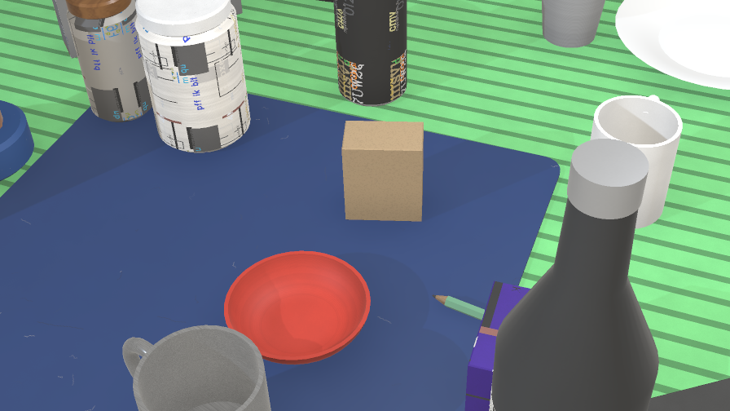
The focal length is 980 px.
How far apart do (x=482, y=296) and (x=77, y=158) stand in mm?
389

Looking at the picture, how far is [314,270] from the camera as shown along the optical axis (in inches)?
29.18

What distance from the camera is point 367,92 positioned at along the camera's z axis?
909 millimetres

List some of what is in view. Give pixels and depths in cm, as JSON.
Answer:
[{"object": "bowl", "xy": [298, 306], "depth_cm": 72.9}, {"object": "jar", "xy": [194, 72], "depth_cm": 81.2}, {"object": "box", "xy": [383, 170], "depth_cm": 76.6}, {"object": "mug", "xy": [198, 371], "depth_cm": 64.2}]

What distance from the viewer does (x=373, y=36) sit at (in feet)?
2.85

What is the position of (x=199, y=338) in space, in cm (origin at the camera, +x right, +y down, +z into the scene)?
(-10.6, 8.5, 62.2)

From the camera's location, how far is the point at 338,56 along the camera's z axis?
2.976 ft

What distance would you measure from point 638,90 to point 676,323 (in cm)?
29.4

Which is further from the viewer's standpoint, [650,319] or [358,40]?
[358,40]

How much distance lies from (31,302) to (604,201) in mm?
511

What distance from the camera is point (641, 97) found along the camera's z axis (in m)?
0.78

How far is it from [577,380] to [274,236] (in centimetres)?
40.2

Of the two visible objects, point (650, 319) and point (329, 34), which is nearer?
point (650, 319)

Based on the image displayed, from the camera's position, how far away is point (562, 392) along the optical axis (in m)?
0.43

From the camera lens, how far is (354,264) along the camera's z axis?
0.77 metres

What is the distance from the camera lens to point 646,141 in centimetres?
80.3

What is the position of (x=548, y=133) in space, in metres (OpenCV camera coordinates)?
(0.167, -0.066, 0.886)

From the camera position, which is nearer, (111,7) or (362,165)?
(362,165)
